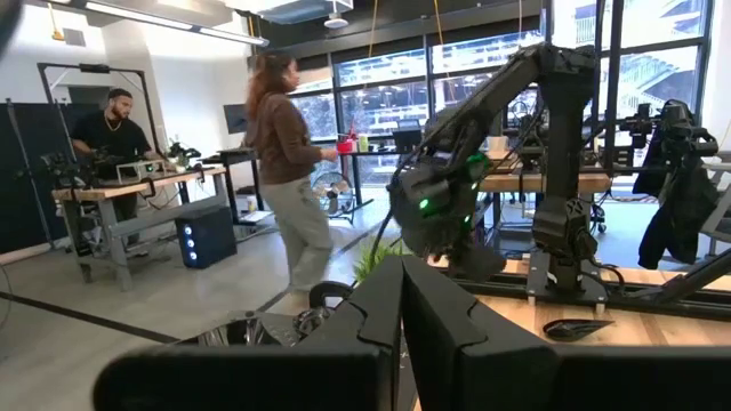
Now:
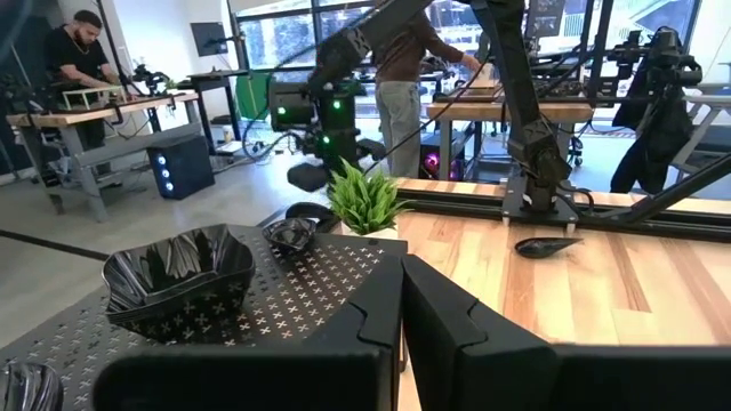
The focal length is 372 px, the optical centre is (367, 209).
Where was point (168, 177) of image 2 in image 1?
[193, 247]
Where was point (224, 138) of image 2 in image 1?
[248, 208]
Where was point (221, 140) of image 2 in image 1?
[244, 210]
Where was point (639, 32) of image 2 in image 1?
[648, 105]
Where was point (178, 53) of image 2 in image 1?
[210, 130]
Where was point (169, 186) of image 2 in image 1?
[193, 256]
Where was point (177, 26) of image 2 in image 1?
[210, 108]
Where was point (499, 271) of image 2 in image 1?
hidden
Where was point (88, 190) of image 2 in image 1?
[116, 259]
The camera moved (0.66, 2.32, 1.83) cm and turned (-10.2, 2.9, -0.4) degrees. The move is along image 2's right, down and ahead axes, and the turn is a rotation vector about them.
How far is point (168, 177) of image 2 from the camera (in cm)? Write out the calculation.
Match in image 1: (193, 247)
Lens distortion: small
Corrected for the turn = (193, 247) rotated by (10.2, -2.9, 0.4) degrees = (170, 179)
Parallax in x = 170 − 168 = 2 px, too small to triangulate
Estimated depth ≈ 327.1 cm
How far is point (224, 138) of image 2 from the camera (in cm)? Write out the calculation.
Match in image 1: (248, 208)
Lens distortion: small
Corrected for the turn = (248, 208) rotated by (10.2, -2.9, 0.4) degrees = (225, 139)
Parallax in x = 225 − 224 = 1 px, too small to triangulate
Estimated depth ≈ 476.3 cm
